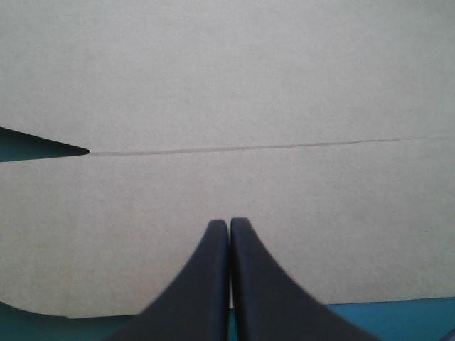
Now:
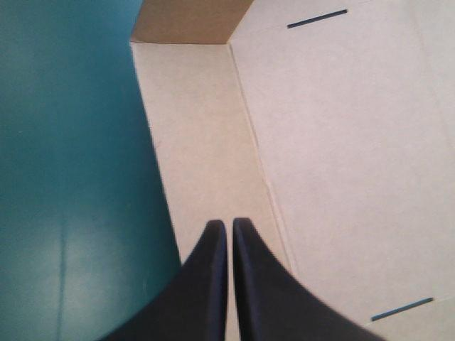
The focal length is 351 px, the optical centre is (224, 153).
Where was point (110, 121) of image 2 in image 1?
out of view
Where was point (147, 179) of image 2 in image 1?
out of view
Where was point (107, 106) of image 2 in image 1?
out of view
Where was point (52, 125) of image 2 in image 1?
out of view
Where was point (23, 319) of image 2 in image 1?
out of view
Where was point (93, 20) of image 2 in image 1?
out of view
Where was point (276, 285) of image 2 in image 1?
on the gripper
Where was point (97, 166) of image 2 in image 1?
out of view
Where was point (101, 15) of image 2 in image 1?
out of view
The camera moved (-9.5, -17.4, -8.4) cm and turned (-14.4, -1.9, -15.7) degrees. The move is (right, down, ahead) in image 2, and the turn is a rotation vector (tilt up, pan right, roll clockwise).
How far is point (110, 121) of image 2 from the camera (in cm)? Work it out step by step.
In image 1: out of view, so can't triangulate
Depth ≈ 32.9 cm
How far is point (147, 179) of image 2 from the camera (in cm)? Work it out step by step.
In image 1: out of view, so can't triangulate
Depth ≈ 32.3 cm
